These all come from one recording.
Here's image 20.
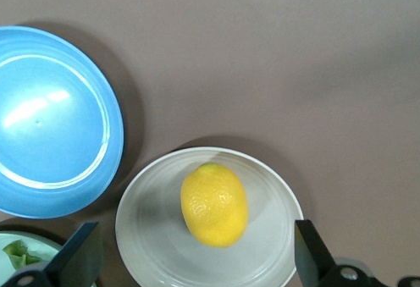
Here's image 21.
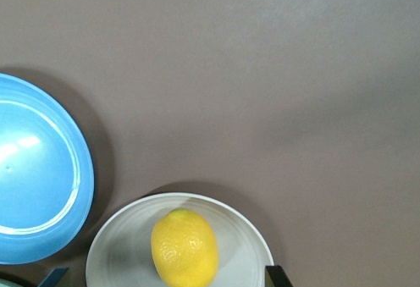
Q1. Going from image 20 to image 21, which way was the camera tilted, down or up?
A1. Up.

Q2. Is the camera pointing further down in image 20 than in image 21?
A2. Yes.

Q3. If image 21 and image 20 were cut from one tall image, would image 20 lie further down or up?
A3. Down.

